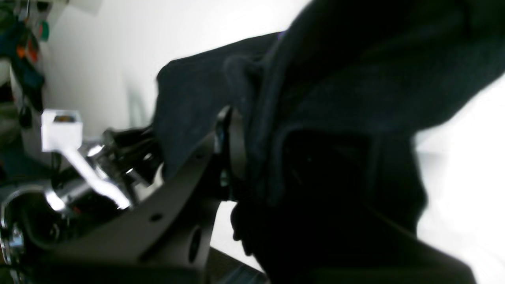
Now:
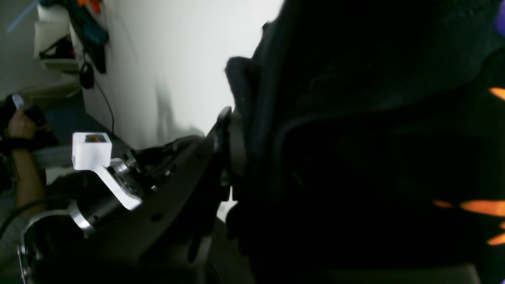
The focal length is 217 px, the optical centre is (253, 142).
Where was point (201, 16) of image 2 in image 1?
[123, 60]
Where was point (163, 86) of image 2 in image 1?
[101, 116]
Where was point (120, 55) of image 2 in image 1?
[59, 93]
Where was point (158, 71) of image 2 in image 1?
[95, 104]
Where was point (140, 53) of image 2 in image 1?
[78, 90]
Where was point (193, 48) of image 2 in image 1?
[121, 83]
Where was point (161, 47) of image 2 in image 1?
[96, 84]
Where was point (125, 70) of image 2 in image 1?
[65, 106]
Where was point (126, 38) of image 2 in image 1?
[64, 78]
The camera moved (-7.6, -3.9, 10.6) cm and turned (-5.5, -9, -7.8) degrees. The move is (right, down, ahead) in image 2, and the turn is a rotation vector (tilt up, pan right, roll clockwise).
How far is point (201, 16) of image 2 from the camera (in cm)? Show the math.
Same point in image 1: (123, 60)
Lens distortion: small
Corrected for the turn = (123, 60) rotated by (5.5, 9, 7.8) degrees = (174, 28)
Parallax in x = 174 - 201 = -27 px
Pixels from centre = 174 - 253 = -79 px
Depth = (focal length * move right - pixels from centre * move ahead) / parallax = (217 * (-7.6) - (-79) * 10.6) / (-27) = (-1649.2 - (-837.4)) / (-27) = -811.8 / (-27) = 30.1 cm
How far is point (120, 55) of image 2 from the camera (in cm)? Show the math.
Same point in image 1: (59, 93)
Lens distortion: small
Corrected for the turn = (59, 93) rotated by (5.5, 9, 7.8) degrees = (117, 56)
Parallax in x = 117 - 120 = -3 px, too small to triangulate
Depth ~ 53.2 cm
